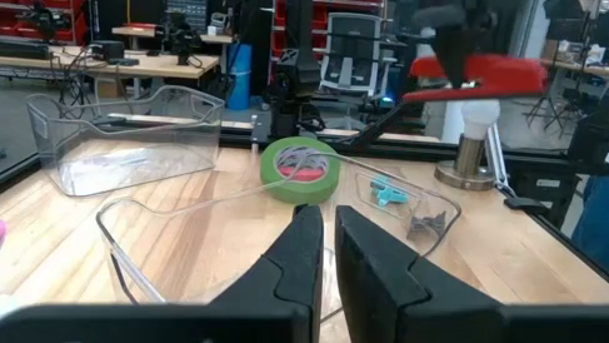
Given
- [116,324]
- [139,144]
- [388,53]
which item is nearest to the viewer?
[116,324]

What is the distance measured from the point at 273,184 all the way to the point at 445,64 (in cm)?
27.5

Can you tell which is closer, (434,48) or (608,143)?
(434,48)

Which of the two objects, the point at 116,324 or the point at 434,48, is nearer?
the point at 116,324

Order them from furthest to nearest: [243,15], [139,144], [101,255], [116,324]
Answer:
[243,15]
[139,144]
[101,255]
[116,324]

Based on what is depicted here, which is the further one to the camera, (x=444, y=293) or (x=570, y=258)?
(x=570, y=258)

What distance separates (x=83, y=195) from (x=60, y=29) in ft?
7.956

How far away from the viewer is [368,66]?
3408 mm

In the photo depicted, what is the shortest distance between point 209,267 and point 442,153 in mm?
539

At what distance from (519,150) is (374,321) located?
85.1 centimetres

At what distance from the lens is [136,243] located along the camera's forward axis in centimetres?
43.7

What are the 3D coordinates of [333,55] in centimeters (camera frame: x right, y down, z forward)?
(24.0, -97.8, 339.4)

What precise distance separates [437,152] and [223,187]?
432 mm

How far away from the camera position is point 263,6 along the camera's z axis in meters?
3.870

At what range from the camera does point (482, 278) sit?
1.427ft

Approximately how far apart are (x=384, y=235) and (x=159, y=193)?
513 millimetres

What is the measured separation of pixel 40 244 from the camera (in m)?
0.416

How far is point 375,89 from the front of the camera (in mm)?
3523

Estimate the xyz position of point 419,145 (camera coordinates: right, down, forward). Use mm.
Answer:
(227, -51, 808)

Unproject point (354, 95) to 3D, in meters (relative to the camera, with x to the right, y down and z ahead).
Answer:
(0.426, -0.652, 3.475)

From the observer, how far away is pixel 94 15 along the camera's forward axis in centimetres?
422.3

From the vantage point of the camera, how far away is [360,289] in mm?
81

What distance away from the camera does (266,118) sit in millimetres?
796
